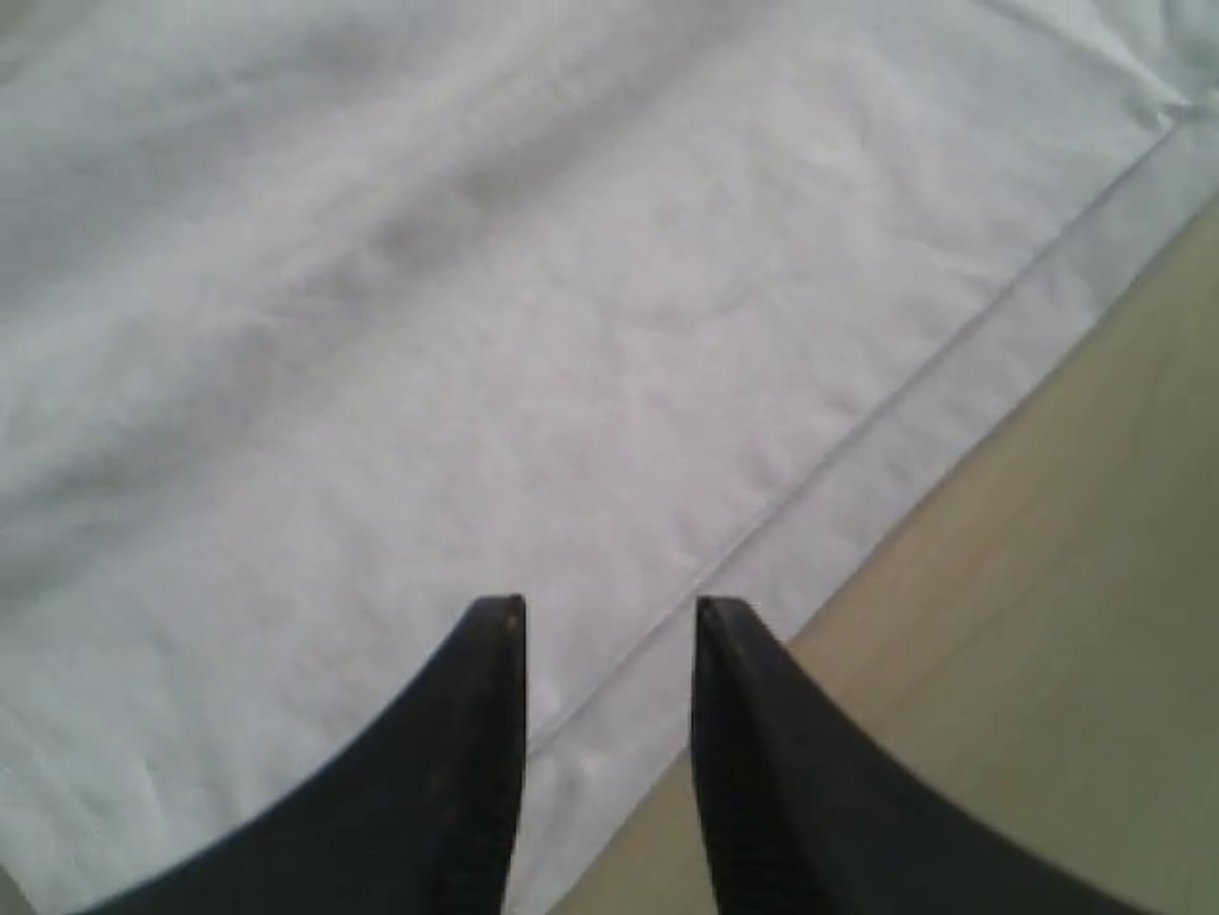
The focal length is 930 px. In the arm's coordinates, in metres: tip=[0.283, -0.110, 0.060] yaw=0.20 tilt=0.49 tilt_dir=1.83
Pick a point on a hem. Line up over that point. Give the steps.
Hem: pixel (915, 439)
Where the gripper would land: (624, 618)
Offset right in the image ≈ 0.062 m
Offset up in the image ≈ 0.037 m
Image right, in the arm's axes = (cos(yaw), sin(yaw)) = (cos(0.20), sin(0.20)) = (0.980, 0.199)
Image up, in the arm's axes = (-sin(yaw), cos(yaw)) = (-0.199, 0.980)
Move = offset right × image right + offset up × image up = 0.062 × (0.980, 0.199) + 0.037 × (-0.199, 0.980) = (0.053, 0.049) m
New position = tip + move = (0.283, -0.110) + (0.053, 0.049) = (0.336, -0.061) m
Distance to move = √(0.053² + 0.049²) = 0.072 m
Lined up to begin with (within 0.02 m)? 0.072 ≥ 0.02, so no
